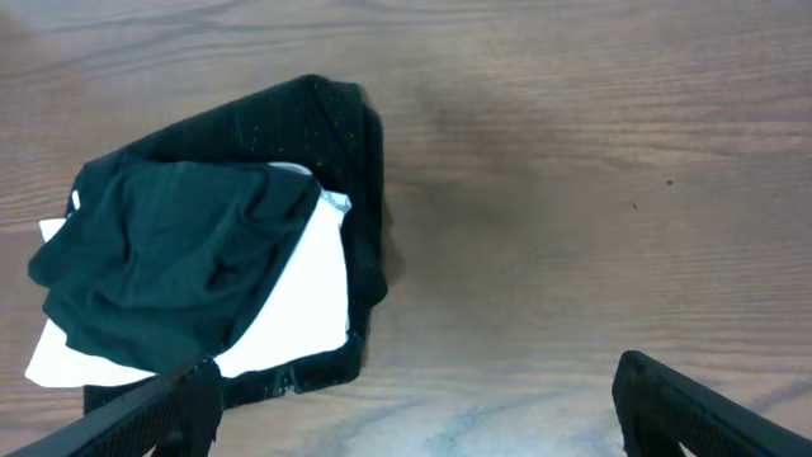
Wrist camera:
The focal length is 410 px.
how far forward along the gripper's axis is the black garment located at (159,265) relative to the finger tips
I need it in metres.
Around 0.134 m forward.
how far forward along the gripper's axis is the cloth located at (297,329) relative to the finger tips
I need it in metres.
Around 0.145 m forward.
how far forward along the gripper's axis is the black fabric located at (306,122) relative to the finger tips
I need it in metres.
Around 0.281 m forward.
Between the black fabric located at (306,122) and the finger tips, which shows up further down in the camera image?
In the camera image, the finger tips appear further down.
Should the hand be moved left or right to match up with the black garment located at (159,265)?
Confirmed: left.
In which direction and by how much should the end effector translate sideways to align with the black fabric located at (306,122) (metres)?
Should be 0.087 m left.
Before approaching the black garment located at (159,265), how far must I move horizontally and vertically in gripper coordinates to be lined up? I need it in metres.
It's 0.146 m left and 0.052 m down.
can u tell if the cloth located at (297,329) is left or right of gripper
Pretty sure it's left.
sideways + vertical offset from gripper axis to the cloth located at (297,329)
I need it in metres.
You'd move 0.074 m left and 0.108 m down.
